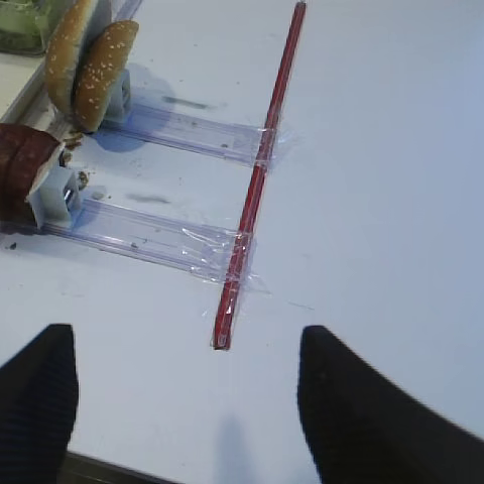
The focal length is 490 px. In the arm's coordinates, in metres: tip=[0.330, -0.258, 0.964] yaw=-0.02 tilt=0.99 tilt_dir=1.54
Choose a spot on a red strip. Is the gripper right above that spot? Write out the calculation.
Red strip: pixel (253, 197)
Spot straight below the gripper: (180, 477)
Gap right in the picture ≈ 0.053 m
Gap up in the picture ≈ 0.188 m
Picture right, in the arm's axes = (cos(yaw), sin(yaw)) = (cos(-0.02), sin(-0.02)) = (1.000, -0.020)
Picture up, in the arm's axes = (-sin(yaw), cos(yaw)) = (0.020, 1.000)
Move = gap right × picture right + gap up × picture up = 0.053 × (1.000, -0.020) + 0.188 × (0.020, 1.000) = (0.057, 0.187) m
Target = tip + move = (0.330, -0.258) + (0.057, 0.187) = (0.387, -0.071) m
Distance to move = √(0.057² + 0.187²) = 0.195 m
Lined up (within 0.02 m)? 0.195 ≥ 0.02, so no
